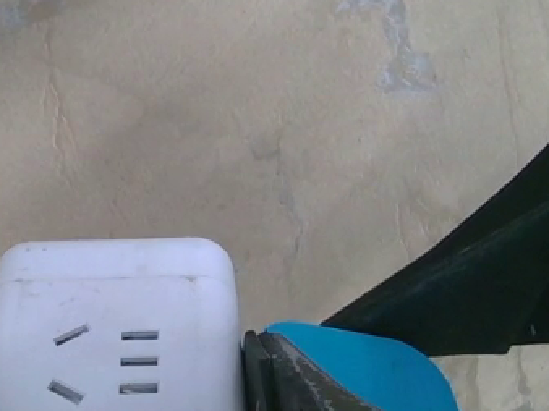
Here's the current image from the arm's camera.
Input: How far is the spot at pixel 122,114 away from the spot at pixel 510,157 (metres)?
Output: The distance is about 0.180 m.
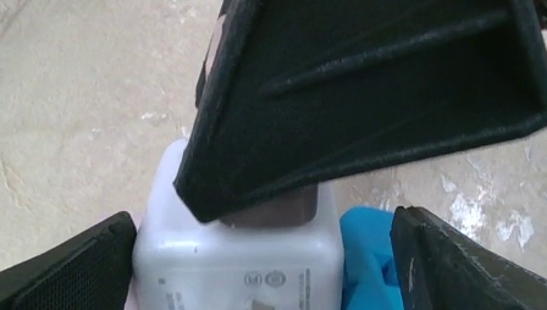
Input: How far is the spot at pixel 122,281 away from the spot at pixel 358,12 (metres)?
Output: The distance is about 0.095 m.
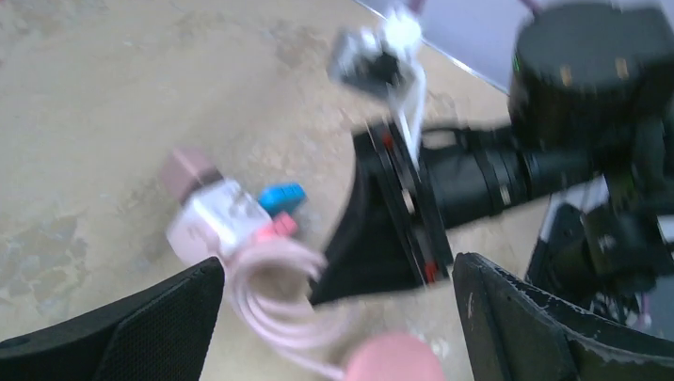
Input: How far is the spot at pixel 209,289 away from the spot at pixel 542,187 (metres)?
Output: The distance is about 0.190 m.
